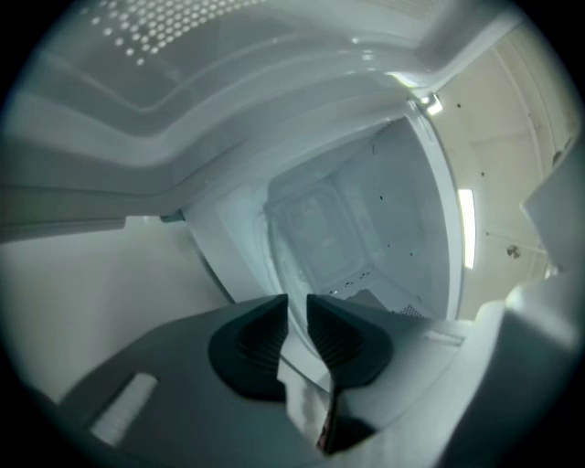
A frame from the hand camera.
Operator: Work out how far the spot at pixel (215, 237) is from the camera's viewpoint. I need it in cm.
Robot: 9.8 centimetres
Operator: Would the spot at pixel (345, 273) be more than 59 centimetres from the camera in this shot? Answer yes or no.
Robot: no
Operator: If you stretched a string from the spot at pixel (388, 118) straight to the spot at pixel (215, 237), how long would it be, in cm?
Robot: 17.0 centimetres
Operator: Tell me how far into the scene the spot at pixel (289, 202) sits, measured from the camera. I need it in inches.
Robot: 12.4 inches
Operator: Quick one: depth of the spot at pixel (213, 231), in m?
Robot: 0.097 metres
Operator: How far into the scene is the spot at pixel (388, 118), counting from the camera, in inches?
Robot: 3.3 inches
